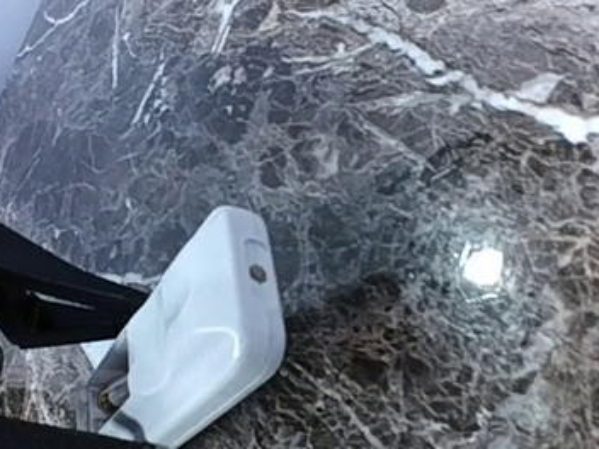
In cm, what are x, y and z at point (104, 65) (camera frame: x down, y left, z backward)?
(-11.3, 13.5, -38.3)

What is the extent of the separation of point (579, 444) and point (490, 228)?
0.195ft

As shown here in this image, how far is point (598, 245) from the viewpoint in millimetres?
126

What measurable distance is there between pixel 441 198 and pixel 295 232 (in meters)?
0.057

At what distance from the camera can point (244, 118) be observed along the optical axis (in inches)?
9.47

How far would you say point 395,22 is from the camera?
0.194m

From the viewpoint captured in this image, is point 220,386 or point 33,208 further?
point 33,208

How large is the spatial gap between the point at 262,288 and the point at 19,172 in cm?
40.3

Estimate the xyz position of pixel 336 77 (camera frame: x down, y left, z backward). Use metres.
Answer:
(-0.053, -0.014, -0.207)

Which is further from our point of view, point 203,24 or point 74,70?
point 74,70

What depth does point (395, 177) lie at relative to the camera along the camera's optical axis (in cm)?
17.5

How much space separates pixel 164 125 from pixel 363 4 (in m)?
0.128

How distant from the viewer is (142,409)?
6.47 inches

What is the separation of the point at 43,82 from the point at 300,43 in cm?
35.5

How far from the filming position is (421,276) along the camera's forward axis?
0.522ft

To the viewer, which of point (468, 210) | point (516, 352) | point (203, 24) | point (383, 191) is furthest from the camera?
point (203, 24)

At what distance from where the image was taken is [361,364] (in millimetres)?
164

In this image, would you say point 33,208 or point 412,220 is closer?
point 412,220

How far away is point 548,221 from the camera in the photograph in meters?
0.136

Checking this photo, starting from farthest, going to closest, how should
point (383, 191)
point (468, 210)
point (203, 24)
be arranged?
point (203, 24) → point (383, 191) → point (468, 210)

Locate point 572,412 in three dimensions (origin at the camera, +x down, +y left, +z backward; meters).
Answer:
(0.042, -0.063, -0.118)

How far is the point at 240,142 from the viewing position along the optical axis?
23.7cm

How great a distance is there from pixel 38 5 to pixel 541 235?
0.708 meters
